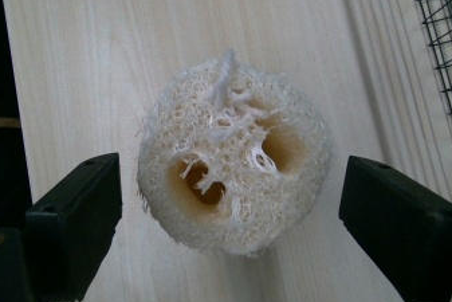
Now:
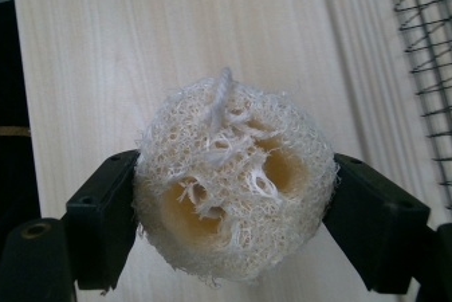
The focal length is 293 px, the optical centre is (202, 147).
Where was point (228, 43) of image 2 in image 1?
[232, 19]
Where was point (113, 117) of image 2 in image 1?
[109, 100]
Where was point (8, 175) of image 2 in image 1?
out of view
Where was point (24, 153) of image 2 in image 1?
[16, 145]
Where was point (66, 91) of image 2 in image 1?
[57, 74]
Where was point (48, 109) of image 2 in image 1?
[39, 93]
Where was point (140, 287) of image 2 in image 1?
[141, 282]
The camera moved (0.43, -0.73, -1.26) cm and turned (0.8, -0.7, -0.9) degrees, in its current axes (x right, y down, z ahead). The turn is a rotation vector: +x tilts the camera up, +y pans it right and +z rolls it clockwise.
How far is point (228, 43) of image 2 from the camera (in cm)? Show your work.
Match in image 1: (232, 19)
Lens distortion: small
With the camera's turn undone = (232, 19) rotated by (-0.8, 0.7, 0.9) degrees = (237, 24)
Parallax in y = 24 - 43 = -19 px
Pixels from centre = 24 - 147 = -123 px
Depth = (focal length * move down - pixels from centre * move ahead) / parallax = (293 * (-0.73) - (-123) * (-1.26)) / (-19) = (-213.89 - 154.98) / (-19) = -368.87 / (-19) = 19.4 cm
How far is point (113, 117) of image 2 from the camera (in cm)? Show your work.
Match in image 1: (109, 100)
Lens distortion: small
With the camera's turn undone = (109, 100) rotated by (-0.8, 0.7, 0.9) degrees = (114, 103)
Parallax in y = 103 - 117 = -14 px
Pixels from centre = 103 - 147 = -44 px
Depth = (focal length * move down - pixels from centre * move ahead) / parallax = (293 * (-0.73) - (-44) * (-1.26)) / (-14) = (-213.89 - 55.44) / (-14) = -269.33 / (-14) = 19.2 cm
